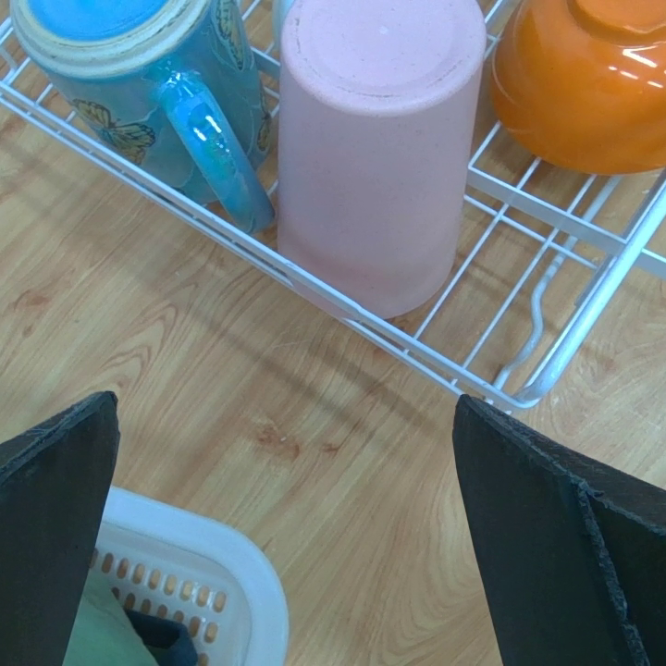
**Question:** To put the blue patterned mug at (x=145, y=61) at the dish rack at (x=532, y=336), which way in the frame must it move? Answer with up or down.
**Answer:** down

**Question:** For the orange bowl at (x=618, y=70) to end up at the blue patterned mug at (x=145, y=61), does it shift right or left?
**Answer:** left

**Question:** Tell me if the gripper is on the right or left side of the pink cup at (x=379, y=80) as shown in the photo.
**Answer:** left

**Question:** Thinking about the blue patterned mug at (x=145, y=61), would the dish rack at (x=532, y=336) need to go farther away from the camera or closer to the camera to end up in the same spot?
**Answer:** closer

